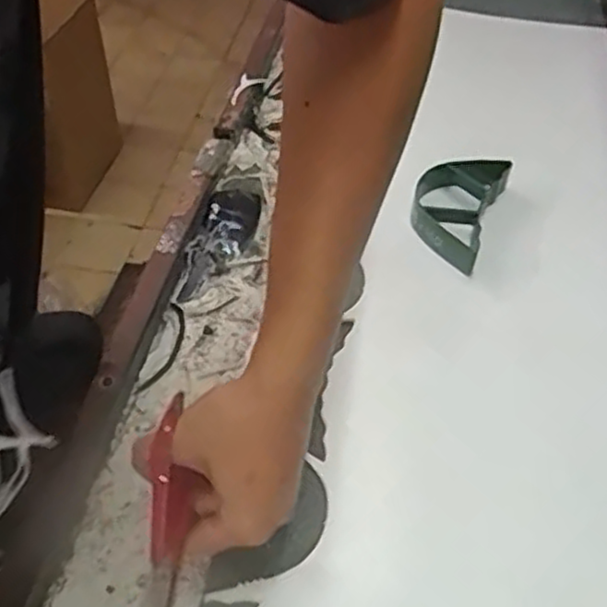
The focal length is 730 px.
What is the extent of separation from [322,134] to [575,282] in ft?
1.303

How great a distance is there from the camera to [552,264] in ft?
2.245

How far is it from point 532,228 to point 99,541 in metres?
0.493

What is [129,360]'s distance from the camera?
604 millimetres

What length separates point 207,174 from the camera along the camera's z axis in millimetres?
763

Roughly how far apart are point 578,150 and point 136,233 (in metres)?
1.700

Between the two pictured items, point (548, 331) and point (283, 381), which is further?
point (548, 331)

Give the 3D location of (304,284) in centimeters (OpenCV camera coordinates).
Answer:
(0.1, -1.0, 38.3)

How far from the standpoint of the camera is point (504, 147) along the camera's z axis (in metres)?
0.851

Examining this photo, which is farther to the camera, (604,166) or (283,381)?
(604,166)

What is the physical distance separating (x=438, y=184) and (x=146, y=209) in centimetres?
176.2

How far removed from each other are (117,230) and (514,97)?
5.270 feet

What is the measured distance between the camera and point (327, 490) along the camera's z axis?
1.683 feet

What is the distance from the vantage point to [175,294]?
669 millimetres

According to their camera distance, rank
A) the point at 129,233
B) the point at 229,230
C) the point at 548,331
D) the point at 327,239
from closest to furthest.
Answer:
the point at 327,239 < the point at 548,331 < the point at 229,230 < the point at 129,233

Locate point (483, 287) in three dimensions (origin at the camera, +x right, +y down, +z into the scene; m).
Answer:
(0.165, -0.015, 0.664)

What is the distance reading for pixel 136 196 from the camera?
7.880ft

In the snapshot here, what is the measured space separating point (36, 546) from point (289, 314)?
26.9 cm

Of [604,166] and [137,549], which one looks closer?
[137,549]

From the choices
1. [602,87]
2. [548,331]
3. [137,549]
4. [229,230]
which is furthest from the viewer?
[602,87]

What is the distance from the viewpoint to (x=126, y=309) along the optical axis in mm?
609

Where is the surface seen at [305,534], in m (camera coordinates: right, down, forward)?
(0.002, 0.157, 0.491)

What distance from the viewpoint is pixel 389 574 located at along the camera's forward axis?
18.89 inches
